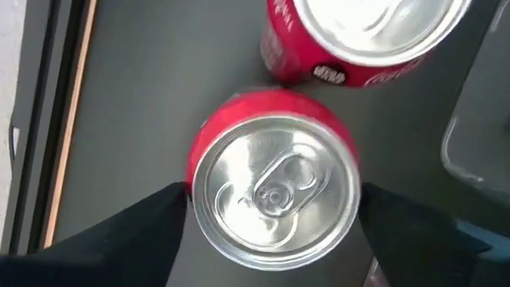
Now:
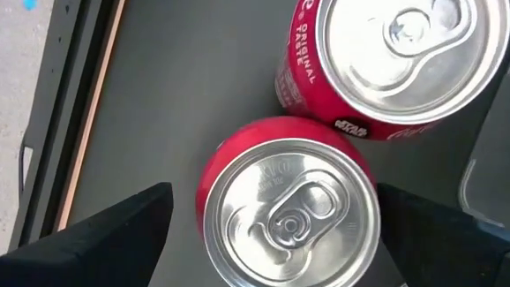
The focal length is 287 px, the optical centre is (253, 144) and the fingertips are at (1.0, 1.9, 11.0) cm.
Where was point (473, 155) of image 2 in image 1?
[455, 112]
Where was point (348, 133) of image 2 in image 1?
[327, 82]
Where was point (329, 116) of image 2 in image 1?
[308, 63]
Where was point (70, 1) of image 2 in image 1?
out of view
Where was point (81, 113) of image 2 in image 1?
[65, 92]
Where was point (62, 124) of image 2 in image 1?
[46, 105]
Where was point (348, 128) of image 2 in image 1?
[327, 75]
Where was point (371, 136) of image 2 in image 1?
[349, 82]
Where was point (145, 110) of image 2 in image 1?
[130, 83]
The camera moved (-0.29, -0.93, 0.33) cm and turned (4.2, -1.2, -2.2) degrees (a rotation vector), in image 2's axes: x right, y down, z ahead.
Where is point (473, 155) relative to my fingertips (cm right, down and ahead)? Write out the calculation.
Same point in image 1: (455, 112)
Lens distortion: small
Without the rotation = (455, 112) rotated by (-4.2, 1.2, 2.2) degrees = (464, 141)
Shift in y = 141 - 155 = -14 px
Pixels from centre = 141 - 144 = -3 px
Depth = (focal length · move down - pixels from centre · move ahead) / shift = (287 · (-0.93) - (-3) · 0.33) / (-14) = (-266.91 - (-0.99)) / (-14) = -265.92 / (-14) = 19.0 cm
Right of the camera ≈ 14.8 cm
Down from the camera ≈ 0.8 cm
Offset = (right, down, depth) - fingertips = (14.8, 0.8, 19.0) - (1.0, 1.9, 11.0) = (13.8, -1.1, 8.0) cm
If I closed now, would that point be between the fingertips? no
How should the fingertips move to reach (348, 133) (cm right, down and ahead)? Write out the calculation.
Same point in image 1: (327, 82)
Lens distortion: small
Without the rotation = (327, 82) rotated by (-4.2, 1.2, 2.2) degrees = (334, 106)
Shift in y = 106 - 133 = -27 px
Pixels from centre = 106 - 144 = -38 px
Depth = (focal length · move down - pixels from centre · move ahead) / shift = (287 · (-0.93) - (-38) · 0.33) / (-27) = (-266.91 - (-12.54)) / (-27) = -254.37 / (-27) = 9.4 cm
Right of the camera = (x - centre x) · depth / focal length = (348 - 253) · 9.4 / 287 = 3.1 cm
Down from the camera = (y - centre y) · depth / focal length = (133 - 144) · 9.4 / 287 = -0.4 cm
Offset = (right, down, depth) - fingertips = (3.1, -0.4, 9.4) - (1.0, 1.9, 11.0) = (2.1, -2.3, -1.6) cm
If I closed now, would that point be between the fingertips? no
